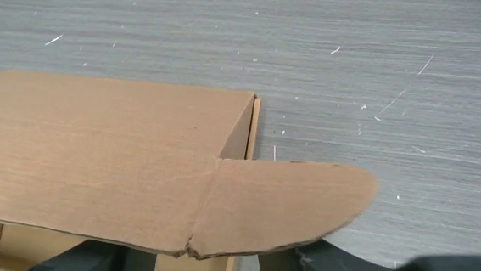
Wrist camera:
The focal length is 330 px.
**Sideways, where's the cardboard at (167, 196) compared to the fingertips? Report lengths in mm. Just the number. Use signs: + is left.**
12

